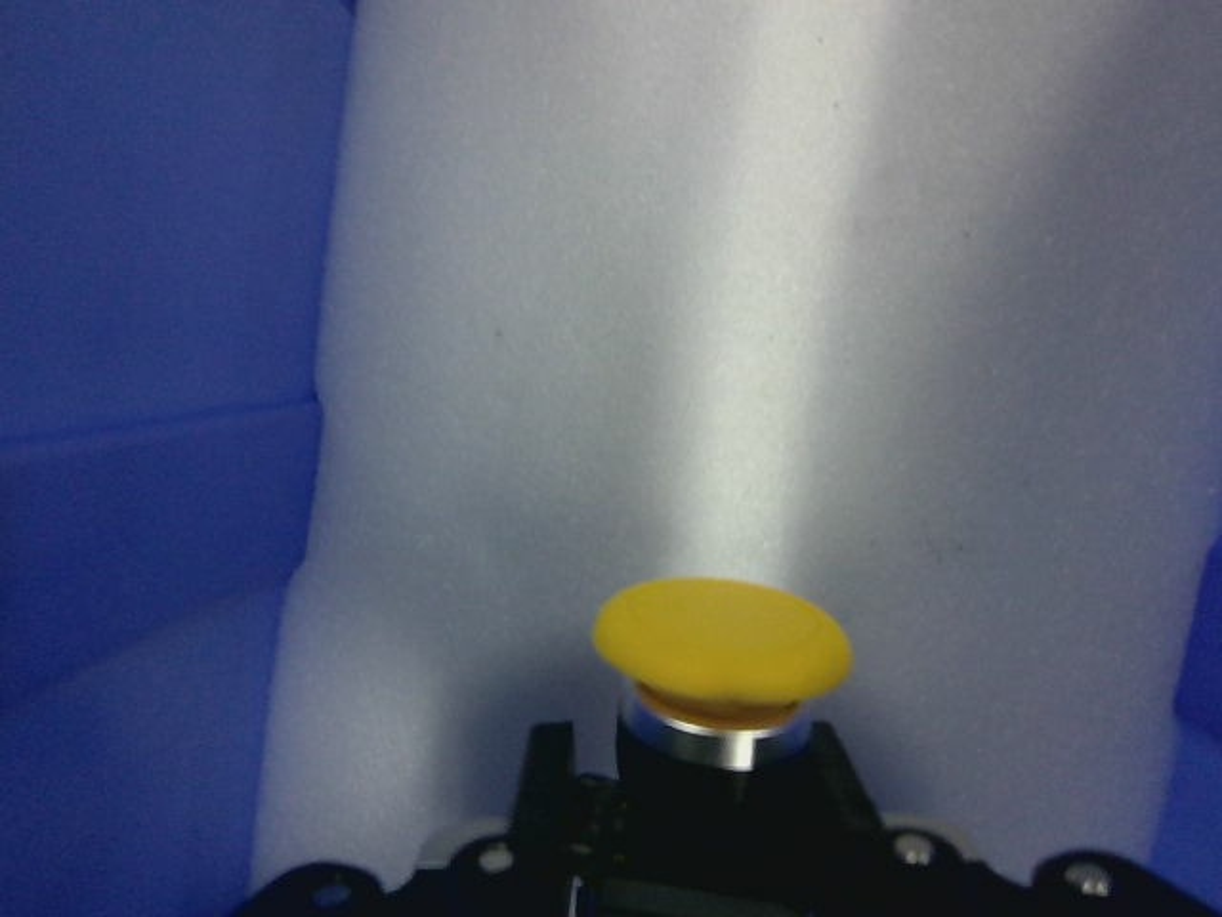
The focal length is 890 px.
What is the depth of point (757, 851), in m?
0.134
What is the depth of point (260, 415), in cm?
14.8
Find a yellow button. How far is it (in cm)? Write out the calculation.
Pixel: (718, 648)
Edges: (597, 626), (849, 668)
Apparent span = sqrt((849 - 597)^2 + (668 - 626)^2) = 255 px
Physical span ≈ 4.3 cm
Depth = focal length * physical span / apparent span = 890 * 4.3 / 255 = 15.0 cm
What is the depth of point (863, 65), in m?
0.162
